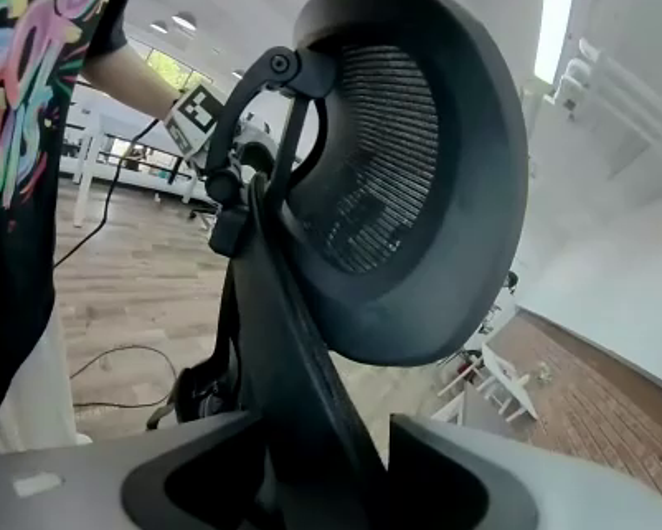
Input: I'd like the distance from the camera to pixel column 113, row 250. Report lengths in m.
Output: 1.28
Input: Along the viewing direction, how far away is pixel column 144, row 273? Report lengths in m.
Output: 1.31
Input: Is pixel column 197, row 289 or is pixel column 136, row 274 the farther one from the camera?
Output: pixel column 197, row 289
